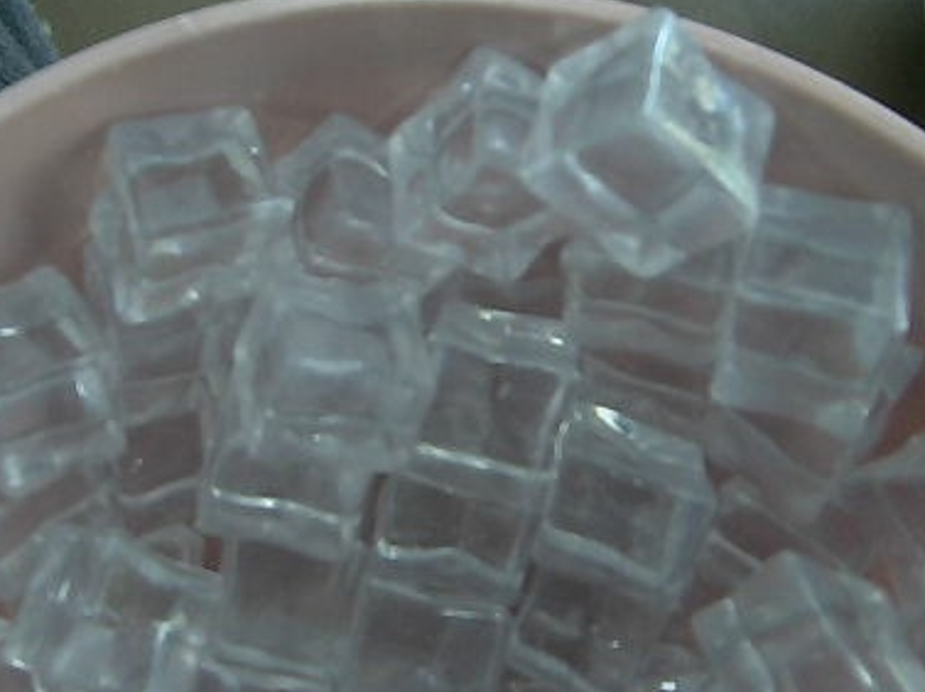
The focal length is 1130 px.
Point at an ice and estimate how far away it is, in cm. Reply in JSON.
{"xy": [648, 146], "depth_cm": 15.2}
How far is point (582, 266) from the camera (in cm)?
16.0
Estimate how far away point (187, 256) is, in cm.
16.4
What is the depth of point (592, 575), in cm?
16.9
